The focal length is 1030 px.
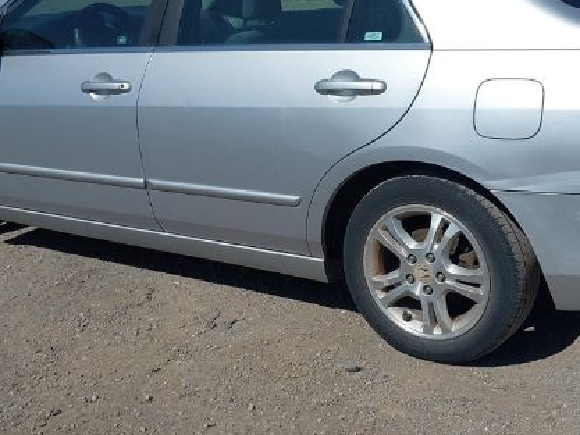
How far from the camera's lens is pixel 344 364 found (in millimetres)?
3926

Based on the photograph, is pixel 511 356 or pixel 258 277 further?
pixel 258 277

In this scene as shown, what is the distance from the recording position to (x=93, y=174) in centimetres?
453

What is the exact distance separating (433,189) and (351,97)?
0.44 m

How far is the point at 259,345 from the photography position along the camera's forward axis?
4.15 m

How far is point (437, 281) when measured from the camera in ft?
12.1

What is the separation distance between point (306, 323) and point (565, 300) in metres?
1.21

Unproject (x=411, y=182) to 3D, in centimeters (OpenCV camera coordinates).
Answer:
(43, -12, 362)

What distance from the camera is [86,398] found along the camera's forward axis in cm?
383

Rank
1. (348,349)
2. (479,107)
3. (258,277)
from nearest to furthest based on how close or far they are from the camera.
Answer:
(479,107), (348,349), (258,277)

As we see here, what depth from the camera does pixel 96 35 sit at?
4.61 metres

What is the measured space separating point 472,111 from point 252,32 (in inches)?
42.9

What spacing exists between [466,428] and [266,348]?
995 millimetres

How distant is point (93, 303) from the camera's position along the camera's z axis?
4.69 metres

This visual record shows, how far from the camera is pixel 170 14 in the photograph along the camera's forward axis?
4276mm

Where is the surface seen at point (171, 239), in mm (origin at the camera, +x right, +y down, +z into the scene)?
(-510, 95, 4475)

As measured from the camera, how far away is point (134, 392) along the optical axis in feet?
12.6

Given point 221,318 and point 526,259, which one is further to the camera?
point 221,318

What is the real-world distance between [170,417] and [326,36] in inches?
58.9

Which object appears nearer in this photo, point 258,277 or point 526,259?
point 526,259

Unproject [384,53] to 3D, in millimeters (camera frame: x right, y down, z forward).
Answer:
(333, -578, 3611)

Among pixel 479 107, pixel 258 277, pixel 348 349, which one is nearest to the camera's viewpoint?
pixel 479 107

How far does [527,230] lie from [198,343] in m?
1.48
